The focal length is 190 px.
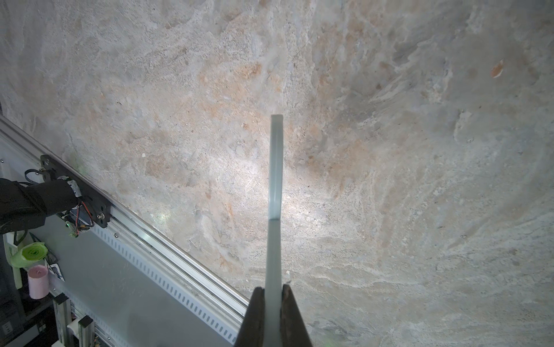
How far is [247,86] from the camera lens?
24.0 cm

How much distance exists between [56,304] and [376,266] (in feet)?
3.164

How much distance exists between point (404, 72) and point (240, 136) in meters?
0.188

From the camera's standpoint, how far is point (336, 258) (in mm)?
268

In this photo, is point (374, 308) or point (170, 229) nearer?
point (374, 308)

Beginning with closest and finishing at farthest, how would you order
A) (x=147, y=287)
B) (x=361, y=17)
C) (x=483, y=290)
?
(x=361, y=17) < (x=483, y=290) < (x=147, y=287)

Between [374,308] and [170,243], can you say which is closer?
[374,308]

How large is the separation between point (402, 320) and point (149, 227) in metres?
0.449

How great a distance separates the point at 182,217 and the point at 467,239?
0.393m

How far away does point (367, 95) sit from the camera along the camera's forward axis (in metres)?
0.199

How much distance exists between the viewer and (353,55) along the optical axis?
19.3cm

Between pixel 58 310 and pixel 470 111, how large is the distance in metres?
1.110

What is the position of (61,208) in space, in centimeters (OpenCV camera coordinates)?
(-42.0, 3.8, 39.6)

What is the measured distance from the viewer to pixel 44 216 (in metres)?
0.374

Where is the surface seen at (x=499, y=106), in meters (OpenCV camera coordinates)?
(0.201, -0.066, 0.169)

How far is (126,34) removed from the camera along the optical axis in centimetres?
27.6

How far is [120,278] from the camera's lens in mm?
484

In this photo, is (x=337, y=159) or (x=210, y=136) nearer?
(x=337, y=159)

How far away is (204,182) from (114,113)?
0.644 feet

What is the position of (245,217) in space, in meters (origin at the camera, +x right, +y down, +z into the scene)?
(-0.034, 0.044, 0.301)

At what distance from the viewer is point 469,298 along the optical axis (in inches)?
8.80

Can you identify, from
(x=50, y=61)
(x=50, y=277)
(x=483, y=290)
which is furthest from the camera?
(x=50, y=277)

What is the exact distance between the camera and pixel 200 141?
11.32 inches
